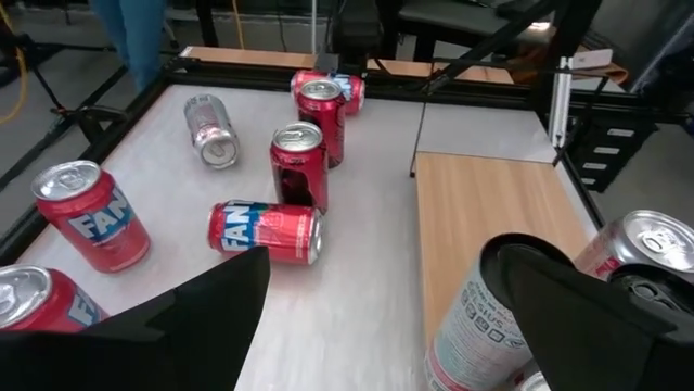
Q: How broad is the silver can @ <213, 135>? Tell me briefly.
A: Around 59 millimeters, I'd say.
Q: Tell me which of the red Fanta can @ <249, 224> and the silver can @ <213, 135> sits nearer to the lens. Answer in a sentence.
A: Pretty sure it's the red Fanta can.
